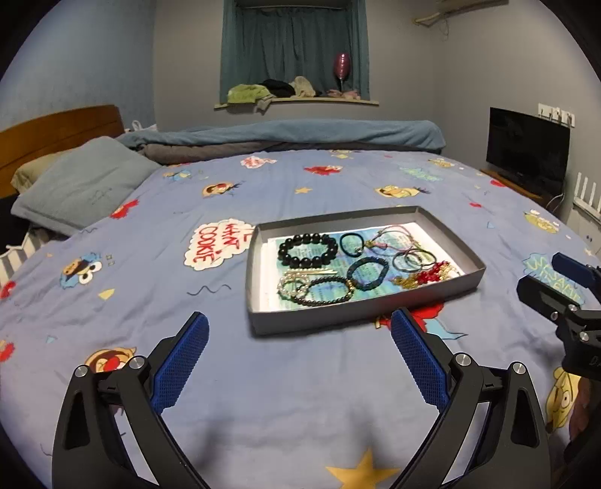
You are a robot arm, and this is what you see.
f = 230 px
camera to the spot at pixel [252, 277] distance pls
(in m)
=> 0.276 m
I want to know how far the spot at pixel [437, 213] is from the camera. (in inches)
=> 17.2 in
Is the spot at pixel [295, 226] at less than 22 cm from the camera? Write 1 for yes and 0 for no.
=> 0
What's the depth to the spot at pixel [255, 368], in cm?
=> 19.0 cm
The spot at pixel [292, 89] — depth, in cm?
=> 195.5 cm
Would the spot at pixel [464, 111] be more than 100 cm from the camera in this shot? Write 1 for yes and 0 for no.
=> 1
